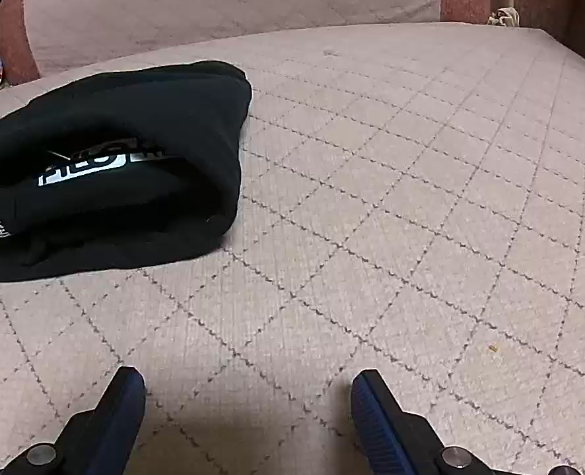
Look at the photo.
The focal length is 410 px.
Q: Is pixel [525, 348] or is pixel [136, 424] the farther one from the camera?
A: pixel [525, 348]
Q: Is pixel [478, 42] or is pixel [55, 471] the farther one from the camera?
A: pixel [478, 42]
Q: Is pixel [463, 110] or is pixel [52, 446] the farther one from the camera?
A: pixel [463, 110]
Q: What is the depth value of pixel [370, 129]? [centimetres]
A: 25.6
